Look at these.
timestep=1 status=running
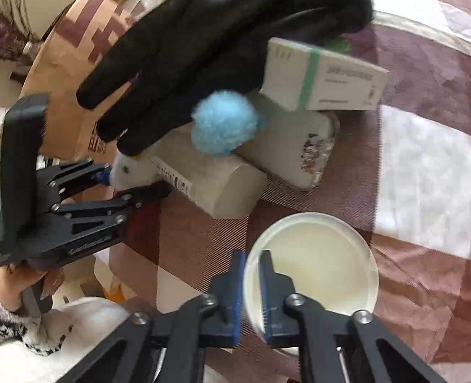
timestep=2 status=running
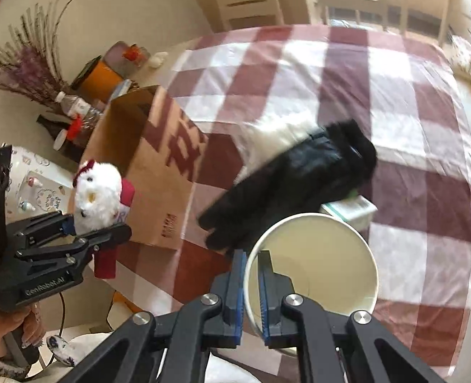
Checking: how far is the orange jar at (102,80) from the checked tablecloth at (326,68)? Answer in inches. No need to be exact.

28

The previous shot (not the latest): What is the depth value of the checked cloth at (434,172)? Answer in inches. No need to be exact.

5

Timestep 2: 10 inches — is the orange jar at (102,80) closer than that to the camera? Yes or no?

No

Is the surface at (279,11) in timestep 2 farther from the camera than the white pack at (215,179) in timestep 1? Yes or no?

Yes

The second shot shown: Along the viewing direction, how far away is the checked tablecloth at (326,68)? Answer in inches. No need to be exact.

15

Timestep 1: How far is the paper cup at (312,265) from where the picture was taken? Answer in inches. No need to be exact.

5

